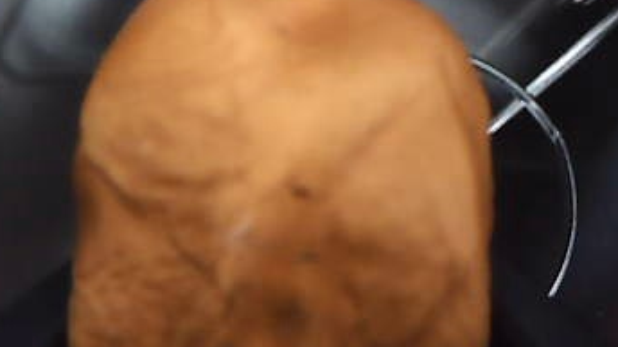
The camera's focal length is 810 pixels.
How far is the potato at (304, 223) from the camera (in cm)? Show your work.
Real size ≈ 4.4 cm
Opposite edges: (78, 223), (491, 223)
Apparent size = 491 - 78 = 413 px
Distance = focal length × real size / apparent size = 810 × 4.4 / 413 = 8.6 cm
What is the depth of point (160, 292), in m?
0.079
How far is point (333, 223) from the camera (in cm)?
8.0
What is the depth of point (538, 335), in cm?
8.7
